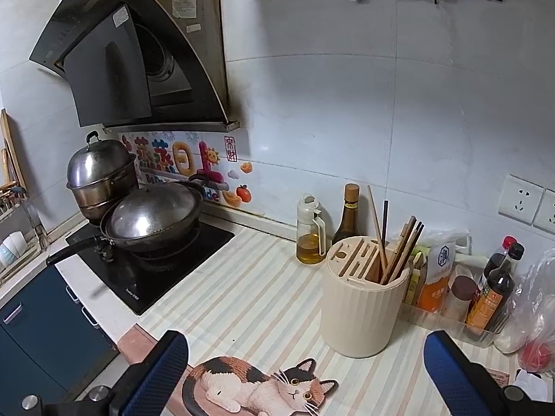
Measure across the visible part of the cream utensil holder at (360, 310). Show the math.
True size ≈ 23.0 cm
Edges: (339, 353), (376, 242)
Size in pixels = √((376 − 339)² + (353 − 242)²) = 117 px
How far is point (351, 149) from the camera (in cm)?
62.3
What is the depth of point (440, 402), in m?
0.45
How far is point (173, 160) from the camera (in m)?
0.98
